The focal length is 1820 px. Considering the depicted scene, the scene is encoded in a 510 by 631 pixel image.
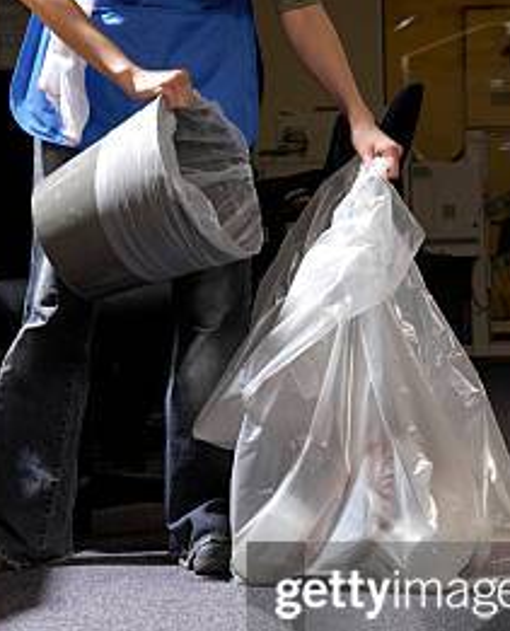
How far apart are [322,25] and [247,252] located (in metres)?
0.40

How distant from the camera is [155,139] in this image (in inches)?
84.9

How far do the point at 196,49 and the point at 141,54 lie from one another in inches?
3.1

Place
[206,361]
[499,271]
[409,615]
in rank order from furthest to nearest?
[499,271] > [206,361] > [409,615]

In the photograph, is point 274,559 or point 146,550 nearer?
point 274,559

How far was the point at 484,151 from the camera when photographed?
7843mm

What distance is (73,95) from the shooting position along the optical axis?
7.99 feet

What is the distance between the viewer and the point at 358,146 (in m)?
2.39

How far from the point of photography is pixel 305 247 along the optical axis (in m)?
2.34

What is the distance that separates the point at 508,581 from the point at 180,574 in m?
0.54

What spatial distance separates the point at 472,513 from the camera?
2.17 meters

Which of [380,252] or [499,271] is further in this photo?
[499,271]

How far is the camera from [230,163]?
2.39 meters

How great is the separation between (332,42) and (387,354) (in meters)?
0.61

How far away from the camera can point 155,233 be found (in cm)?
224

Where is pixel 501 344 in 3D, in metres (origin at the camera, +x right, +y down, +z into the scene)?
(1.09, 0.13, 8.02)

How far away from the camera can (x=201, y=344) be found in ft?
8.18

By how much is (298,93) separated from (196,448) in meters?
5.73

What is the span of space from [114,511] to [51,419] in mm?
808

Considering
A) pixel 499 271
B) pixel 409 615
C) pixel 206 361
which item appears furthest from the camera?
pixel 499 271

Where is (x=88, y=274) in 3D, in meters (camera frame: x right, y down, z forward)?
(-0.22, -0.05, 2.36)

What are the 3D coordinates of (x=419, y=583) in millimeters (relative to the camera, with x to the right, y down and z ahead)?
(196, 320, 2167)

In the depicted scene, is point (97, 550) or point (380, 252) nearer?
point (380, 252)
